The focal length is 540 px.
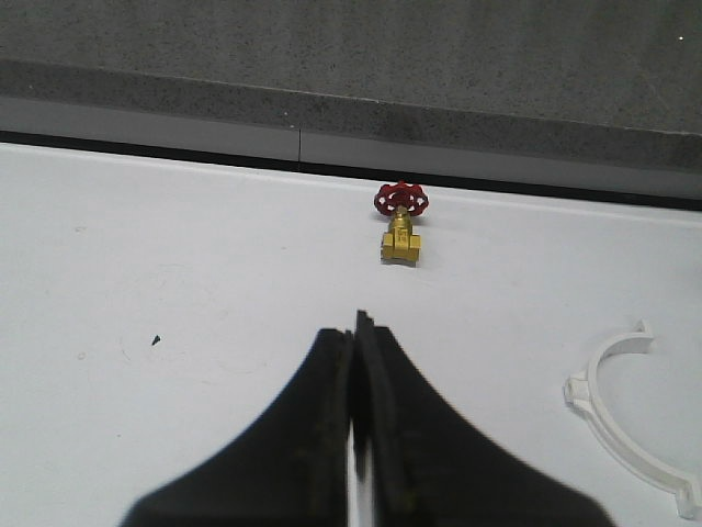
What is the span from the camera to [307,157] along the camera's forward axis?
57.3 cm

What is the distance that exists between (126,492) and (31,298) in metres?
0.186

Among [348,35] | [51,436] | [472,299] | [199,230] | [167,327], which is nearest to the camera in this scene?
[51,436]

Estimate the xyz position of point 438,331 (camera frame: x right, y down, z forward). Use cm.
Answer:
(7.0, 7.5, 43.8)

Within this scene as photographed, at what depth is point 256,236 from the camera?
0.501m

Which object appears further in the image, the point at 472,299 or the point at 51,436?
the point at 472,299

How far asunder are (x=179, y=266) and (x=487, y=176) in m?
0.326

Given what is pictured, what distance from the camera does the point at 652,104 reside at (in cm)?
53.7

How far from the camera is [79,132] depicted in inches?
22.29

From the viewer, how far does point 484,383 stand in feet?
1.329

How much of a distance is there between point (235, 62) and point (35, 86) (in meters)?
0.193

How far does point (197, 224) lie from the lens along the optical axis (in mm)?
505

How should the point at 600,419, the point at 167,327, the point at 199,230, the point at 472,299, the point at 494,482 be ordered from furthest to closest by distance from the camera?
the point at 199,230 → the point at 472,299 → the point at 167,327 → the point at 600,419 → the point at 494,482

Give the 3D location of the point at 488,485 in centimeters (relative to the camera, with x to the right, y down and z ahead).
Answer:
(1.6, 2.9, 6.3)

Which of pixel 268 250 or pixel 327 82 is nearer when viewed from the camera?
pixel 268 250

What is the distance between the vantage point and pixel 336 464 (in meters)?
0.068

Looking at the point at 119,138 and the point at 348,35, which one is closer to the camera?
the point at 119,138

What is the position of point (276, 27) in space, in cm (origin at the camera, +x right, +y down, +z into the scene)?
(-8.5, -23.8, 61.0)

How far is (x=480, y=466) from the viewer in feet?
0.220

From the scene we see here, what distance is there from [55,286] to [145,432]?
0.159 meters

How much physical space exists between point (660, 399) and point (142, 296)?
1.344ft

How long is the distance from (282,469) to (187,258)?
42.8 centimetres

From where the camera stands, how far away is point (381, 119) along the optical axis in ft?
1.717
